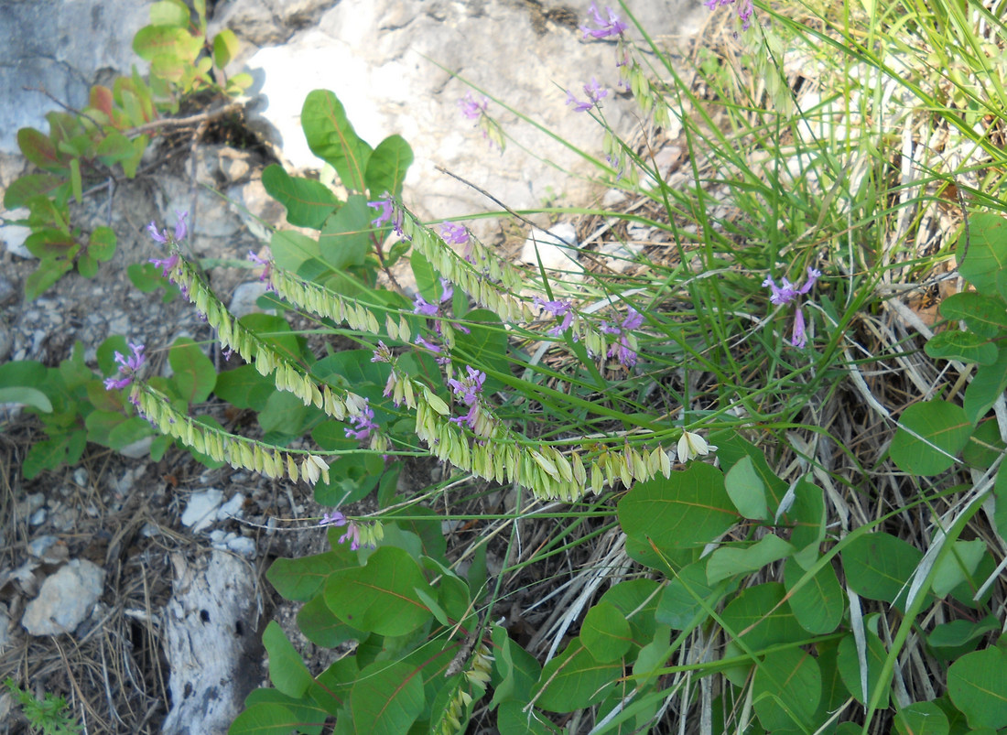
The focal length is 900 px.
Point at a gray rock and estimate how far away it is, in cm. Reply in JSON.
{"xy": [64, 599], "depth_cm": 55.6}
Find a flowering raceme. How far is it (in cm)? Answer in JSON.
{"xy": [791, 297], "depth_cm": 37.2}
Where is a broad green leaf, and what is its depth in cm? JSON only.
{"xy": [678, 509], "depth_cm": 37.5}
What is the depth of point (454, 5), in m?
0.672
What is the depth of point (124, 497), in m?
0.590
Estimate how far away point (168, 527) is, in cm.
56.7
